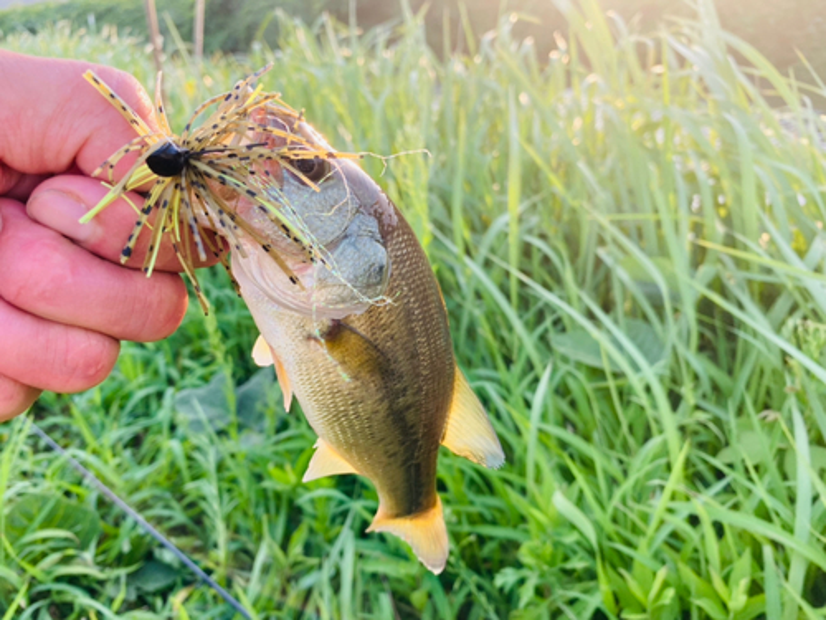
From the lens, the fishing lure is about 22.6 centimetres away.
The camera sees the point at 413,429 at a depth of 29.2 centimetres.
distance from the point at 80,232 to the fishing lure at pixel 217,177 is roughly 6.6 centimetres
